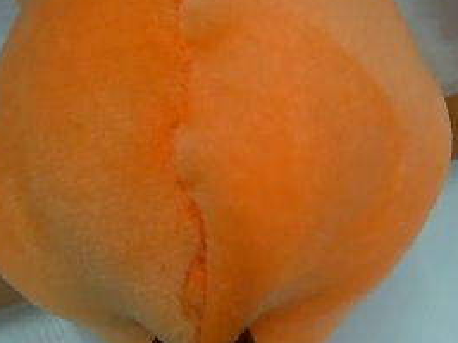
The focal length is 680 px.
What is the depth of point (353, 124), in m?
0.119
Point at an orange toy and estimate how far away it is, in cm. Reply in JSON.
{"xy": [207, 159], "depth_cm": 10.5}
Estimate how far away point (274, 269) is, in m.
0.113
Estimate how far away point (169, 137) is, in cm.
10.6
